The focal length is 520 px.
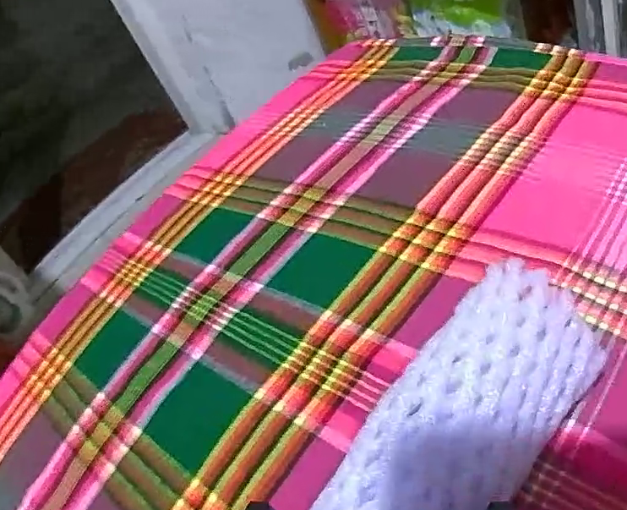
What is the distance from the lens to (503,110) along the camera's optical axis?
25.2cm

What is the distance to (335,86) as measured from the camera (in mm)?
343

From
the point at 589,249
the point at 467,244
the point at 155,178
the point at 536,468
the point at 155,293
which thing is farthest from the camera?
the point at 155,178

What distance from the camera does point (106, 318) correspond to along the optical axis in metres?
0.252

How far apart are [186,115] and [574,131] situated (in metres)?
1.181

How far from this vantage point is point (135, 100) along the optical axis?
258.7cm

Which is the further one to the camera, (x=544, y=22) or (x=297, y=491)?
(x=544, y=22)

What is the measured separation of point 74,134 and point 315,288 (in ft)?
9.544

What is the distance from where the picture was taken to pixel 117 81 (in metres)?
2.720

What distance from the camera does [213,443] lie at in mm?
170

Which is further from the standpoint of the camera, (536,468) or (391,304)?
(391,304)

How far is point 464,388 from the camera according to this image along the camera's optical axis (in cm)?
11.9

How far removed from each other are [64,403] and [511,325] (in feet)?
0.660

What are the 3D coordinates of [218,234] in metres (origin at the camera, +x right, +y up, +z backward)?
(-0.048, 0.011, -0.262)

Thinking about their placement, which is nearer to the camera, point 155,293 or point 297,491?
point 297,491

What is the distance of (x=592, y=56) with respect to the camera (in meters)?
0.265

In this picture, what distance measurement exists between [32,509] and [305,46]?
1.250 m

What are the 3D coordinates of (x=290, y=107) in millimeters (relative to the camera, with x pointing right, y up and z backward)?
(-17, 100, -343)

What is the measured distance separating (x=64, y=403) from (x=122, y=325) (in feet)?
0.155

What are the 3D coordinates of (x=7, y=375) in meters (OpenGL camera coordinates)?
(-0.180, -0.058, -0.260)

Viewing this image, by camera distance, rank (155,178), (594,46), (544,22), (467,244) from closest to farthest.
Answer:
(467,244) < (594,46) < (544,22) < (155,178)

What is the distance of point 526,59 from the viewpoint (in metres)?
0.284

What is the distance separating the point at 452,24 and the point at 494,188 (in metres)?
0.948
